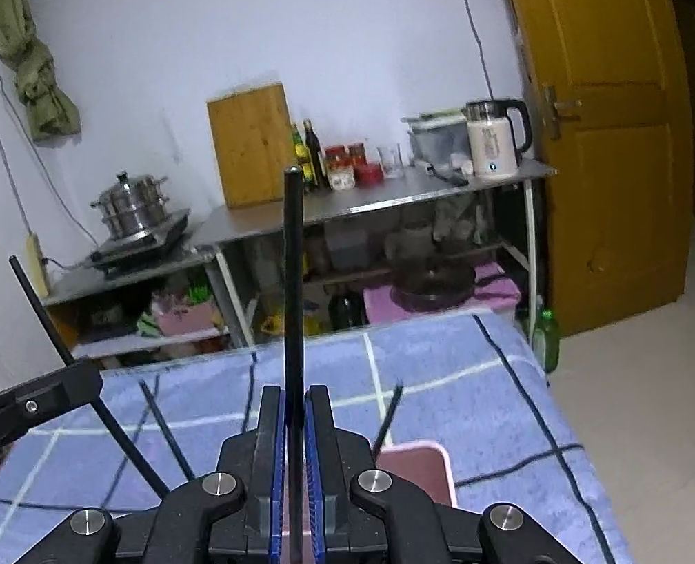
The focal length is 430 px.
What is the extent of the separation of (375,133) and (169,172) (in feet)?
2.737

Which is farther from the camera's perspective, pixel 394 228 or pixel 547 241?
pixel 394 228

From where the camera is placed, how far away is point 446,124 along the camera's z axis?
1.343 meters

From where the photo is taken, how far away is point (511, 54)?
1.457 meters

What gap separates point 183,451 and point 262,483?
45.3 cm

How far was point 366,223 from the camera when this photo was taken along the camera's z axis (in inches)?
63.12

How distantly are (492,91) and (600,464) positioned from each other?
1.386 m

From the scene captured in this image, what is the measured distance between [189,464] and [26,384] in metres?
0.359

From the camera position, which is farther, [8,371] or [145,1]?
[145,1]

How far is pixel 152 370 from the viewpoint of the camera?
0.637 metres

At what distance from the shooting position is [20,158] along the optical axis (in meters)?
1.222

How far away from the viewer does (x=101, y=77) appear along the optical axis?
4.533 feet

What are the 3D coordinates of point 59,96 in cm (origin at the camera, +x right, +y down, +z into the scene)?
(-115.9, -79.3, 133.9)

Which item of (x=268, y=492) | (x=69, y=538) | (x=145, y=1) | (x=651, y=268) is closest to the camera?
(x=69, y=538)

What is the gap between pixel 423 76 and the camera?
4.876 ft

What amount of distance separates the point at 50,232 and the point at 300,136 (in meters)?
1.055

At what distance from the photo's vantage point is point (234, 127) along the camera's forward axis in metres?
1.495

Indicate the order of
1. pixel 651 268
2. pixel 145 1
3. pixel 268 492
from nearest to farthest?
pixel 268 492
pixel 145 1
pixel 651 268

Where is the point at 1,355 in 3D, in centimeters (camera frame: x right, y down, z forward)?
(-111.8, 23.8, 102.9)

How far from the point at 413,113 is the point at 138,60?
110.9 cm

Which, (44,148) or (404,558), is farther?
(44,148)

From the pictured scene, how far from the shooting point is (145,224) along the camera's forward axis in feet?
4.386

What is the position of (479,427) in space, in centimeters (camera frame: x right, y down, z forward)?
(14.2, 15.0, 41.4)
